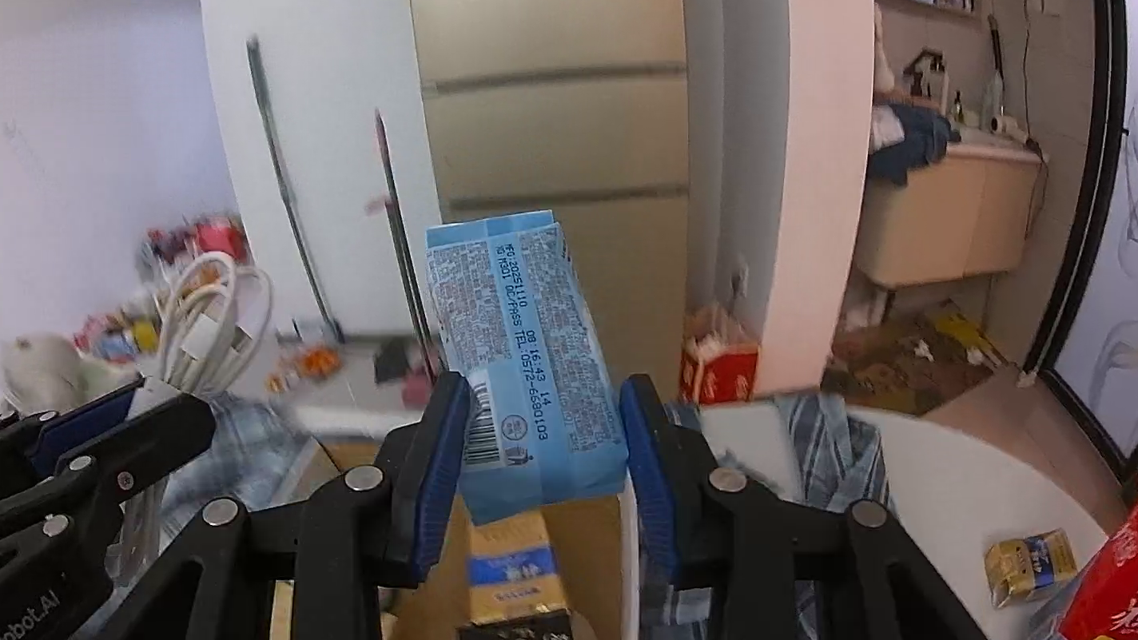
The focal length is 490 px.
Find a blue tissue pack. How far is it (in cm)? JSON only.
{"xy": [521, 342], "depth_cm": 11.8}
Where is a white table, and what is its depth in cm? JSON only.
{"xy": [933, 462], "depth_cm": 29.1}
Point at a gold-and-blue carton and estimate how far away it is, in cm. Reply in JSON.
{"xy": [513, 566], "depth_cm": 25.3}
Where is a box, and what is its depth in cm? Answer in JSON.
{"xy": [625, 606], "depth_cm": 23.1}
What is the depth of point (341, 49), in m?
1.337
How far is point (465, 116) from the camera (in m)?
0.928
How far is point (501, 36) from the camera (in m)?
0.854
